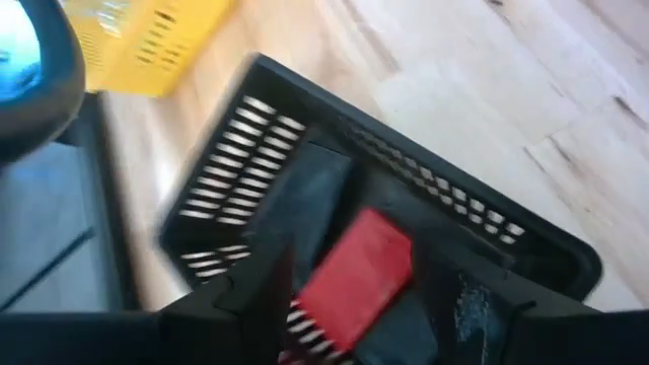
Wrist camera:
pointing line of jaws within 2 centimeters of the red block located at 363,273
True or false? false
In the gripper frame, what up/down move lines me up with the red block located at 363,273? 3.4 centimeters down
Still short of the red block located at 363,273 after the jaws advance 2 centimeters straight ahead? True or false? true
